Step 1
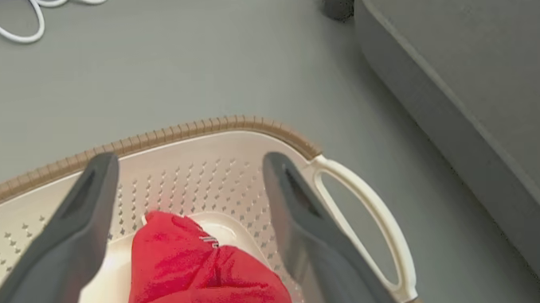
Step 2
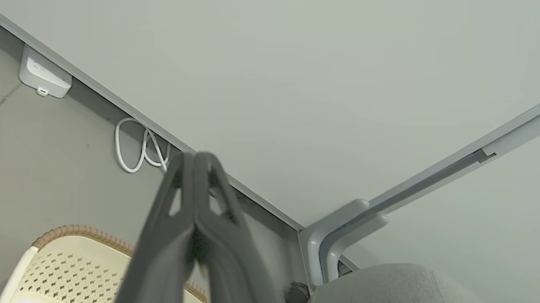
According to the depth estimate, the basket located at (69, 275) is 45.9 cm from the camera.
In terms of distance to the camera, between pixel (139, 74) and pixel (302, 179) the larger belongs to pixel (302, 179).
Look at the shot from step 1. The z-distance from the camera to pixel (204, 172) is 33.6 cm.
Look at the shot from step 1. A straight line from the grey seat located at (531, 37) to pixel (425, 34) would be 10.4 cm long.
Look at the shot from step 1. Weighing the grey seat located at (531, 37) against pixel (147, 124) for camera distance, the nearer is the grey seat located at (531, 37).
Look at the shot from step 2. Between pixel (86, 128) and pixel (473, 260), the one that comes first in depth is pixel (86, 128).
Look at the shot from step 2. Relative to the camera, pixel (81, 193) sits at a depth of 62.6 cm.
